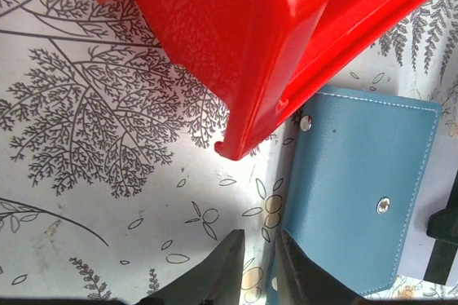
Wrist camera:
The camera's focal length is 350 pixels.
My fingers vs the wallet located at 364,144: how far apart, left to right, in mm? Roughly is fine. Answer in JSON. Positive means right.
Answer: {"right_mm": 46}
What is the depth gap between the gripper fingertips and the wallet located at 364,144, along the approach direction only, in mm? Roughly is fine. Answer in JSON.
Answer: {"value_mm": 31}
